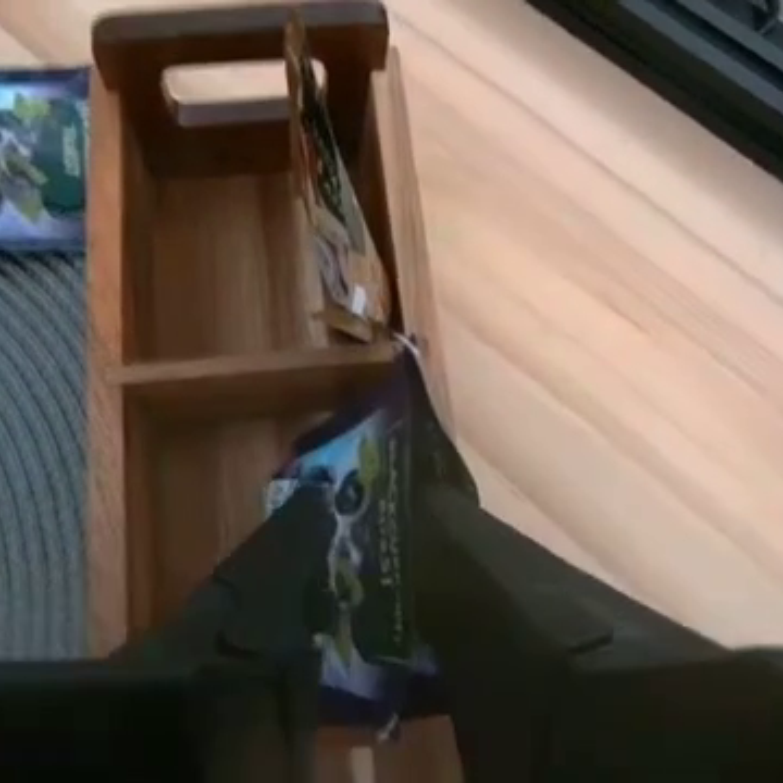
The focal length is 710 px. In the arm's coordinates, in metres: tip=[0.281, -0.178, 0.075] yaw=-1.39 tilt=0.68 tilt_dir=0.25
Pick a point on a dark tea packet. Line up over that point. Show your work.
Dark tea packet: at (357, 547)
Going straight down, the gripper lands at: (376, 526)
Gap right in the image ~ -0.003 m
Gap up in the image ~ -0.002 m
Image right, in the arm's axes = (cos(yaw), sin(yaw)) = (cos(-1.39), sin(-1.39)) = (0.180, -0.984)
Image up, in the arm's axes = (-sin(yaw), cos(yaw)) = (0.984, 0.180)
Move = gap right * image right + gap up * image up = -0.003 * (0.180, -0.984) + (-0.002) * (0.984, 0.180) = (-0.003, 0.003) m
Goal = tip + move = (0.281, -0.178) + (-0.003, 0.003) = (0.278, -0.175) m
Distance to move = sqrt((-0.003)**2 + 0.003**2) = 0.004 m
Lined up before moving (within 0.02 m)? 0.004 < 0.02, so yes
